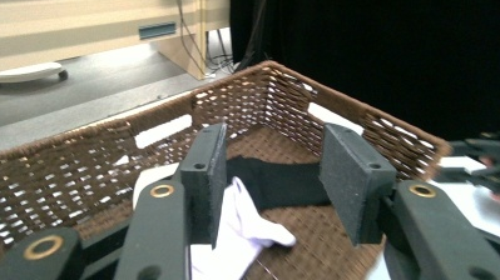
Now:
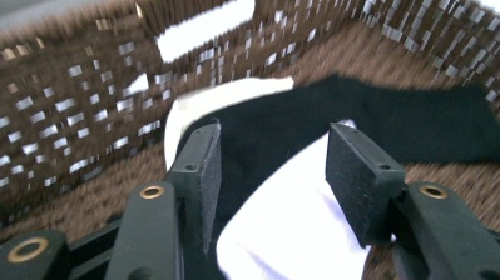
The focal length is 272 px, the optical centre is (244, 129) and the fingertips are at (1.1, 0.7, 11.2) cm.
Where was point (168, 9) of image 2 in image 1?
[143, 123]
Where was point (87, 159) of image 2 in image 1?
[82, 209]
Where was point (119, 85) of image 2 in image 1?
[112, 160]
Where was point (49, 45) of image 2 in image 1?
[85, 138]
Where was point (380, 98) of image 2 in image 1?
[271, 169]
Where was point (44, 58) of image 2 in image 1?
[81, 144]
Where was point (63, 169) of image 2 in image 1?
[66, 214]
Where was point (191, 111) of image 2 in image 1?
[151, 178]
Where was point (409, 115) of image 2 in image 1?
[288, 178]
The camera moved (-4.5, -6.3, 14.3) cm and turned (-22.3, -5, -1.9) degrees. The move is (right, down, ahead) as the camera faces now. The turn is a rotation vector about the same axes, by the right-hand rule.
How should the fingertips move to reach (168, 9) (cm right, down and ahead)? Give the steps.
Same point in image 1: (143, 123)
Lens distortion: small
Without the rotation = (143, 123) rotated by (22.3, 5, 1.9) degrees = (164, 9)
Shift in x = 164 - 168 = -4 px, too small to triangulate
Estimated depth: about 14.9 cm
Right of the camera = (x - centre x) * depth / focal length = (168 - 244) * 14.9 / 272 = -4.2 cm
Down from the camera = (y - centre y) * depth / focal length = (9 - 129) * 14.9 / 272 = -6.6 cm
From the fingertips = (right, down, depth) - fingertips = (-4.2, -6.6, 14.9) - (1.1, 0.7, 11.2) = (-5.3, -7.3, 3.7) cm
Would closing now pinch that exact spot? no
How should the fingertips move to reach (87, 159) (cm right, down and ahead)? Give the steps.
Same point in image 1: (82, 209)
Lens distortion: small
Without the rotation = (82, 209) rotated by (22.3, 5, 1.9) degrees = (117, 95)
Shift in y = 95 - 159 = -64 px
Pixels from centre = 95 - 129 = -34 px
Depth = (focal length * move down - pixels from centre * move ahead) / shift = (272 * (-6.3) - (-34) * 14.3) / (-64) = (-1713.6 - (-486.2)) / (-64) = -1227.4 / (-64) = 19.2 cm
Right of the camera: about -11.3 cm
Down from the camera: about 2.1 cm
From the fingertips = (right, down, depth) - fingertips = (-11.3, 2.1, 19.2) - (1.1, 0.7, 11.2) = (-12.4, 1.4, 8.0) cm
Would closing now pinch that exact spot? no
